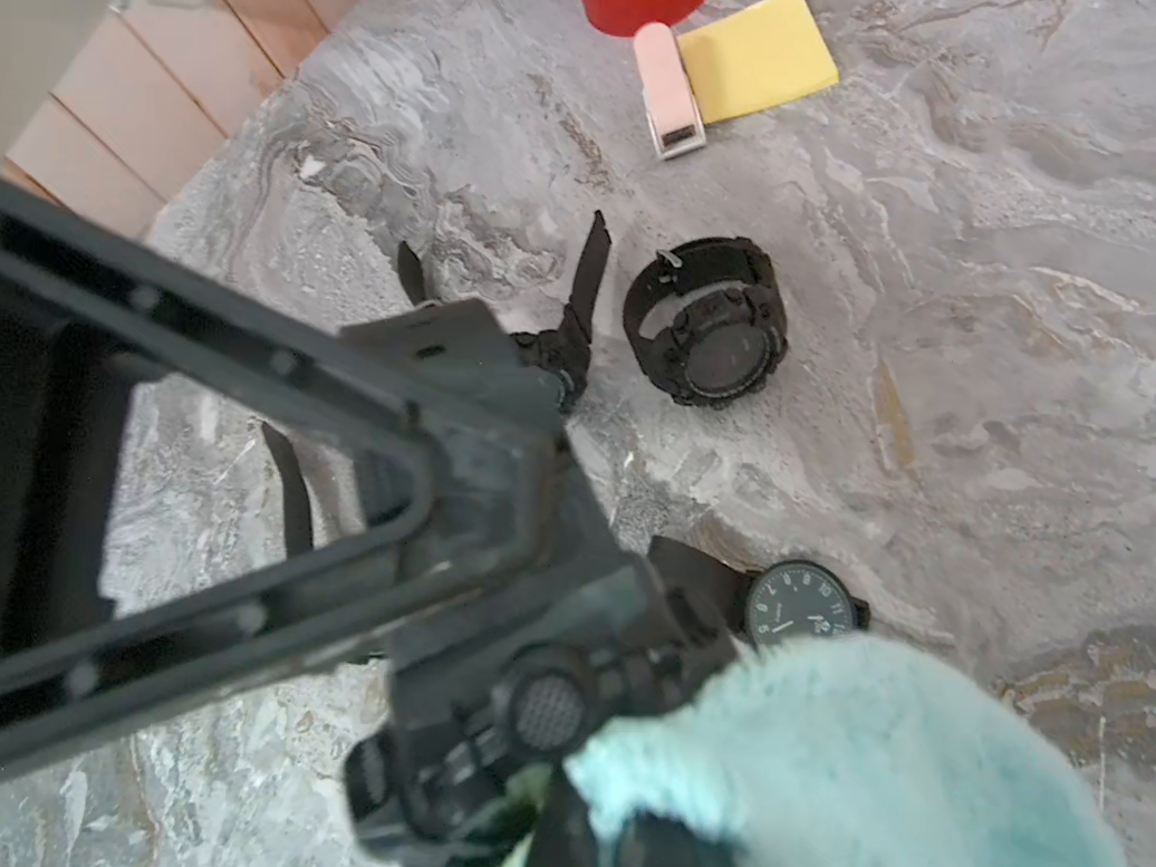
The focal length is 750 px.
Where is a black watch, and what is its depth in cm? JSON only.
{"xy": [711, 355], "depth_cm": 31.7}
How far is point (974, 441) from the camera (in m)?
0.30
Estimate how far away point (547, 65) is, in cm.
49.9
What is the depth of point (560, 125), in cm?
46.7
